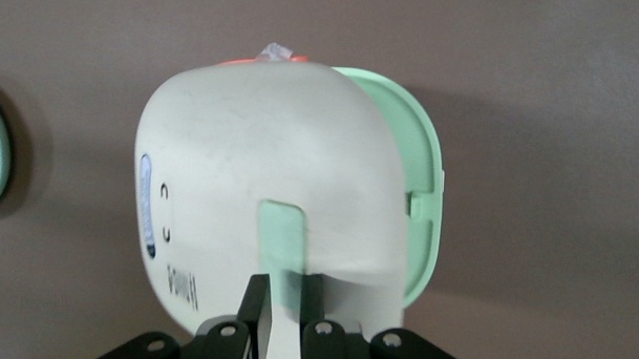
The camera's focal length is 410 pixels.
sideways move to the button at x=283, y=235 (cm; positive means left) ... 0.2
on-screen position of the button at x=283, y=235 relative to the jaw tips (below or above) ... above
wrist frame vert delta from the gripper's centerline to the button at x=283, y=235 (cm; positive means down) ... -1.9
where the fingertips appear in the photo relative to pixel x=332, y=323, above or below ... above
